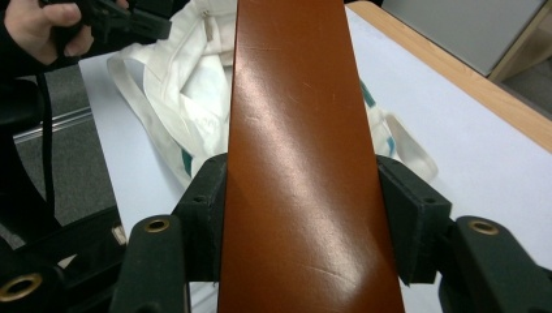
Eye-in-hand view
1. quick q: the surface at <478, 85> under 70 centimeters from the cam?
Yes.
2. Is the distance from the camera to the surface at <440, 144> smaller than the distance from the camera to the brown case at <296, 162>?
No.
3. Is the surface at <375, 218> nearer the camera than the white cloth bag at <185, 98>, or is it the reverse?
The surface at <375, 218>.
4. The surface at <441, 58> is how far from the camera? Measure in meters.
0.499 meters.
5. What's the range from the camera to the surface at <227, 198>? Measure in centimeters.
8.2 centimeters.
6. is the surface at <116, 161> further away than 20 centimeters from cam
Yes.
